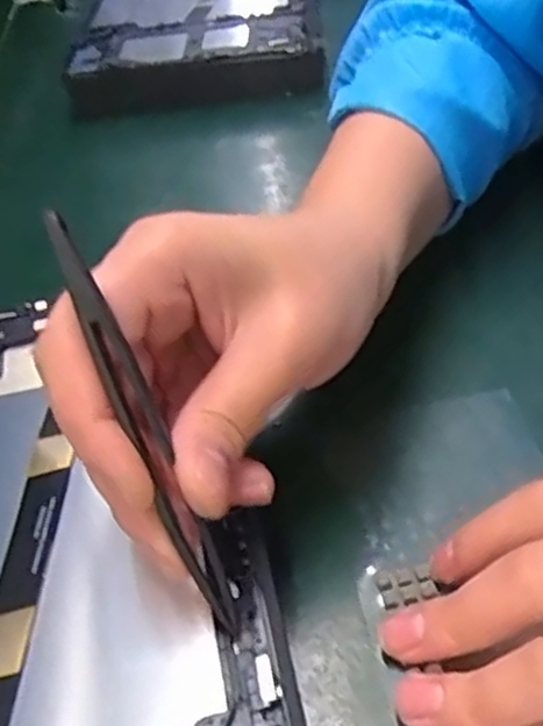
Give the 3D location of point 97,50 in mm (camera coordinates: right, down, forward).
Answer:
(-109, -196, 480)

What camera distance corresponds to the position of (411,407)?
0.271m

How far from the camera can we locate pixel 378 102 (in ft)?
0.971

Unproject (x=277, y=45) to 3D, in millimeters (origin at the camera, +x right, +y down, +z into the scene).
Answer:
(3, -186, 451)

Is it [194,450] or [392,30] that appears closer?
[194,450]

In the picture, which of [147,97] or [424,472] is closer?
[424,472]

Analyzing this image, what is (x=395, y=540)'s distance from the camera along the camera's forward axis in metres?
0.236

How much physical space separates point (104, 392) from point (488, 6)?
23.7 centimetres

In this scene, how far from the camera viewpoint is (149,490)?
18.1cm

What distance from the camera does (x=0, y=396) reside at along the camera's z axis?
0.268m

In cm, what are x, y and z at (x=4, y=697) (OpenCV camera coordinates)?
(-6.6, 8.3, 19.1)

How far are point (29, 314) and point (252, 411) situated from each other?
0.450ft

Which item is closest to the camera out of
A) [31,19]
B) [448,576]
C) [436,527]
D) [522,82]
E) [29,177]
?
[448,576]

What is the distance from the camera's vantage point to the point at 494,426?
264mm

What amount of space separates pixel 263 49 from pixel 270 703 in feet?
1.241

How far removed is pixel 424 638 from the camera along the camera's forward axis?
0.661 ft

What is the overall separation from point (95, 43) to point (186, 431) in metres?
0.385

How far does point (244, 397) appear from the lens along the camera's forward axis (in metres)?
0.194

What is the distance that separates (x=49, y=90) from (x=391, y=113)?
311 mm

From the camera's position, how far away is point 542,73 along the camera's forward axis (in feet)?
1.068

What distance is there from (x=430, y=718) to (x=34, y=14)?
2.029 feet

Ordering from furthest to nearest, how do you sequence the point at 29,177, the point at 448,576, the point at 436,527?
the point at 29,177 > the point at 436,527 > the point at 448,576
